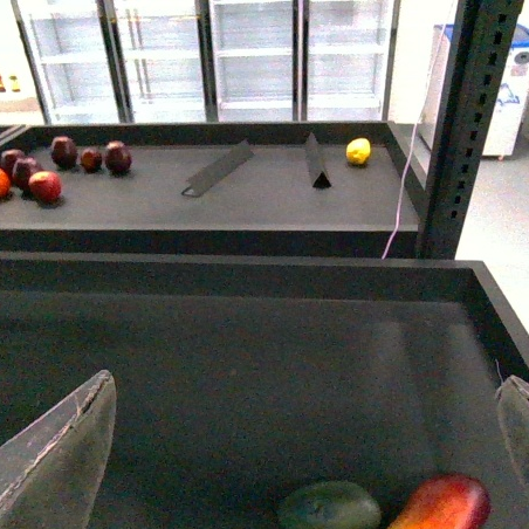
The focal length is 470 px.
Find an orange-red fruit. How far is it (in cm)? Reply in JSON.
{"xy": [444, 515], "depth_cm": 44.8}
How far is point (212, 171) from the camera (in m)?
1.316
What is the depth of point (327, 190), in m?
1.223
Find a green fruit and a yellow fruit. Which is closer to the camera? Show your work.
Green fruit: pixel (327, 512), depth ≈ 45.9 cm
Yellow fruit: pixel (359, 149), depth ≈ 134.7 cm
Compare the depths: 45.9 < 134.7
Closer: green fruit
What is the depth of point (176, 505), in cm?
50.6
